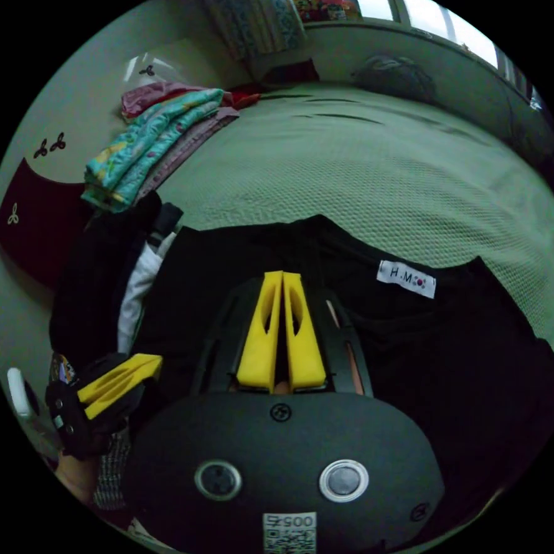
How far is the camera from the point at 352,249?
0.16m

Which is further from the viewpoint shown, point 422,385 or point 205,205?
point 205,205

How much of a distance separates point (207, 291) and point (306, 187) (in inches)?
7.31

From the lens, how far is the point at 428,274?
13.0 centimetres

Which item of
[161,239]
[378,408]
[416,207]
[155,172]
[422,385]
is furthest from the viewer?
[155,172]

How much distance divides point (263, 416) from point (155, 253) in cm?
25.9

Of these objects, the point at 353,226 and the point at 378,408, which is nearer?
the point at 378,408

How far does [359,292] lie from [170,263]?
0.732ft

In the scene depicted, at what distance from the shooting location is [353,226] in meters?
0.18

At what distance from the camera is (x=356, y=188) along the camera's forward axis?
0.20 m

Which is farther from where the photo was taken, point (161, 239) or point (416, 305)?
point (161, 239)

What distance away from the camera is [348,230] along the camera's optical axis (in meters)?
0.18

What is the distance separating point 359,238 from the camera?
0.557ft

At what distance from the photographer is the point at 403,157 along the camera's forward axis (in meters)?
0.21

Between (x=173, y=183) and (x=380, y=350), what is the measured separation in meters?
0.54

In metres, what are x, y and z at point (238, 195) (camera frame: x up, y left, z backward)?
(0.126, 0.061, -0.252)

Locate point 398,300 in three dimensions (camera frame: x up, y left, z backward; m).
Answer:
(-0.021, -0.108, -0.132)

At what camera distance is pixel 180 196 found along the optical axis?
322 mm

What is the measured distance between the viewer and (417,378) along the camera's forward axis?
10.4 centimetres

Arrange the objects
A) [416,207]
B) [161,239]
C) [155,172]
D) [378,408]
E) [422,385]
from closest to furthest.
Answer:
[378,408], [422,385], [416,207], [161,239], [155,172]

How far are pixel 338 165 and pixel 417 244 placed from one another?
0.17m

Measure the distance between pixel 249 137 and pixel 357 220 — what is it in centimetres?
38.6

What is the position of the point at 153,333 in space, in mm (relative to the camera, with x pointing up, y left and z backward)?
(-68, 154, -178)
